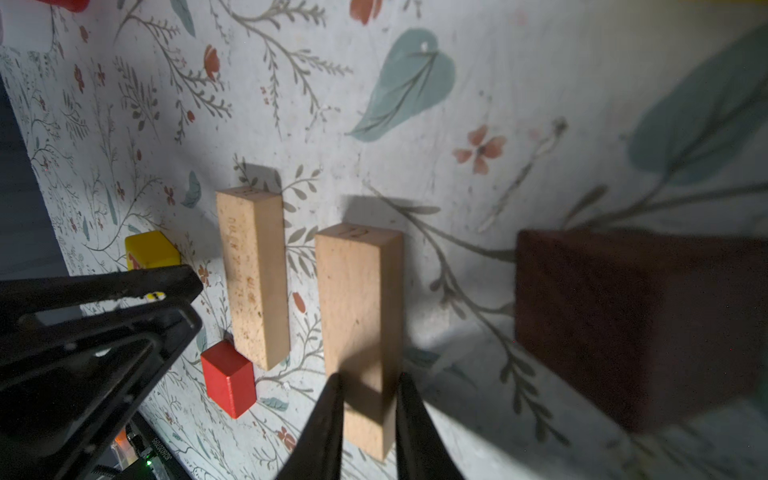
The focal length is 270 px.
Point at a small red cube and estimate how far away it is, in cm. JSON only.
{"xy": [228, 369], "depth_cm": 15.2}
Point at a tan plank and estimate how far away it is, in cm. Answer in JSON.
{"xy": [249, 209], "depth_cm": 10.0}
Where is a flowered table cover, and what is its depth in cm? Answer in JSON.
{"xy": [457, 122], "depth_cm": 6.8}
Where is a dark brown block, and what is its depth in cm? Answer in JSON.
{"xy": [641, 317], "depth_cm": 4.2}
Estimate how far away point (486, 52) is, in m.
0.06
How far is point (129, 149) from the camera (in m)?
0.18
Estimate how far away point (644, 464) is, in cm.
6.4
